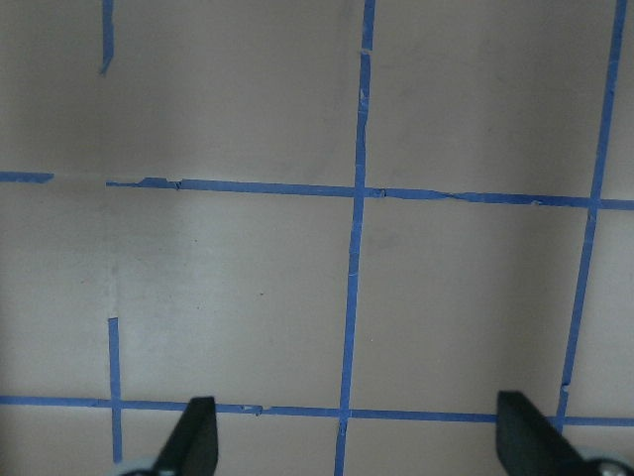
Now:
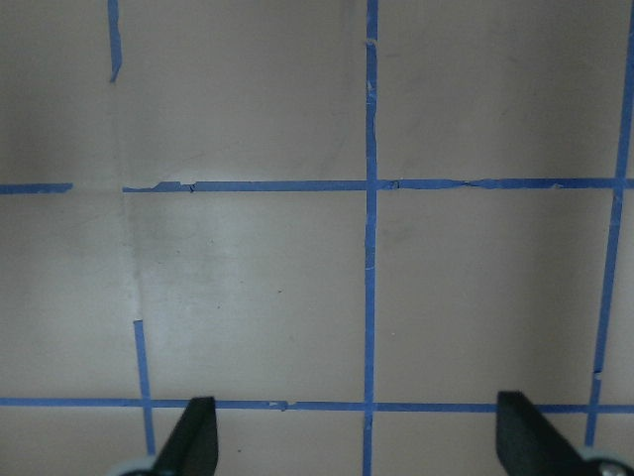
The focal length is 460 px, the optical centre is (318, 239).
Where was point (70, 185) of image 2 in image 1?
[51, 176]
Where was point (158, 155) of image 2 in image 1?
[146, 150]
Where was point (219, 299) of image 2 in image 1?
[199, 300]
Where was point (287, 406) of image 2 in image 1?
[262, 410]
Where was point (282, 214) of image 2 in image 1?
[269, 216]
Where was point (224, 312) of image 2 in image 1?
[203, 313]
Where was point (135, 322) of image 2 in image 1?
[110, 320]
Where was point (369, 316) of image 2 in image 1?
[349, 322]
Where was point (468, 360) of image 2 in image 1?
[443, 369]
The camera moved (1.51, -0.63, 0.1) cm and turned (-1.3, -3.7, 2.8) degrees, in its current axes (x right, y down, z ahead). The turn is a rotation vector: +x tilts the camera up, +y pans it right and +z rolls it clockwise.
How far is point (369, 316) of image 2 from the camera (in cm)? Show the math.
Same point in image 1: (349, 322)
Lens distortion: small
With the camera's turn undone = (349, 322) rotated by (1.3, 3.7, -2.8) degrees = (383, 309)
Disparity in x = 383 - 369 = 14 px
Pixels from centre = 383 - 318 = 65 px
Depth = (focal length * move right - pixels from centre * move ahead) / disparity = (460 * 1.51 - 65 * 0.1) / 14 = (694.6 - 6.5) / 14 = 688.1 / 14 = 49.1 cm
